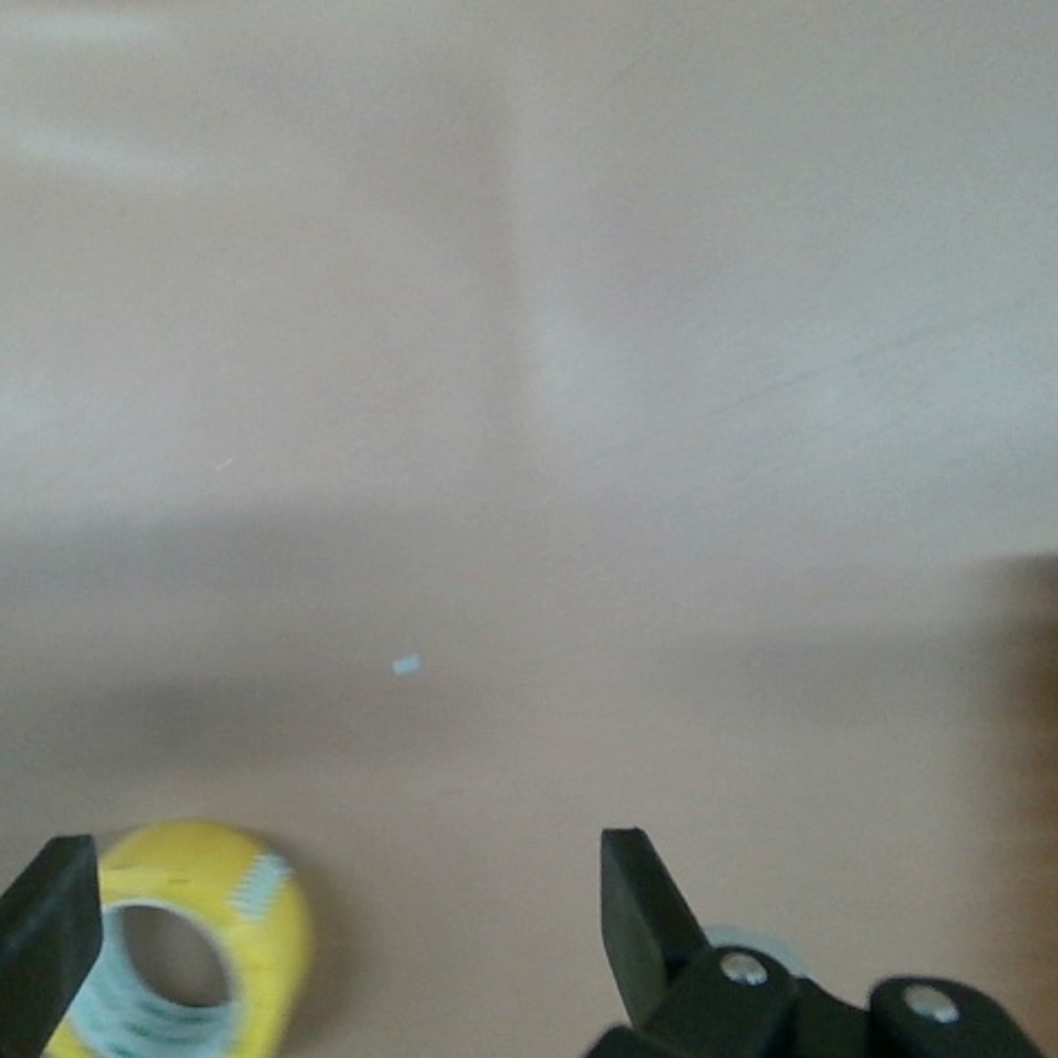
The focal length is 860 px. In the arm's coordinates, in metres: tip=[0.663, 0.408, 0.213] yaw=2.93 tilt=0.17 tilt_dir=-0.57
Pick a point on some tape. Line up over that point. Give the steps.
Tape: pixel (192, 869)
Where the gripper would land: (459, 642)
Gap right in the image ≈ -0.109 m
Gap up in the image ≈ -0.091 m
Image right, in the arm's axes = (cos(yaw), sin(yaw)) = (cos(2.93), sin(2.93)) = (-0.978, 0.210)
Image up, in the arm's axes = (-sin(yaw), cos(yaw)) = (-0.210, -0.978)
Move = gap right × image right + gap up × image up = -0.109 × (-0.978, 0.210) + (-0.091) × (-0.210, -0.978) = (0.126, 0.066) m
Target = tip + move = (0.663, 0.408) + (0.126, 0.066) = (0.789, 0.474) m
Length of the move = √(0.126² + 0.066²) = 0.142 m
Lined up already (within 0.02 m)? 0.142 ≥ 0.02, so no
